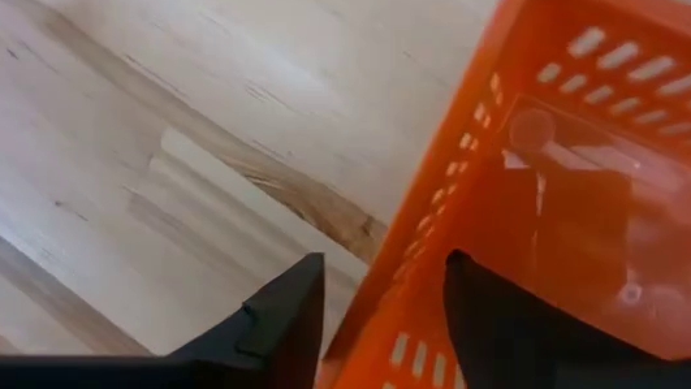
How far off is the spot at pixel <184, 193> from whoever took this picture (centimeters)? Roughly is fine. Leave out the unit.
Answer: 17
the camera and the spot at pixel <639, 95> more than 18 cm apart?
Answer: No
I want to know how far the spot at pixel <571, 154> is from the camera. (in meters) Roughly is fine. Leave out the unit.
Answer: 0.13
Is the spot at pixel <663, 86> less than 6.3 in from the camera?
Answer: Yes
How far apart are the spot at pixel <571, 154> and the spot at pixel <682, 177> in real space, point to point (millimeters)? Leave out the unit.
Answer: 33
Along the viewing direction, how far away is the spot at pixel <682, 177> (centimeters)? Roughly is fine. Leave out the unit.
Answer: 12
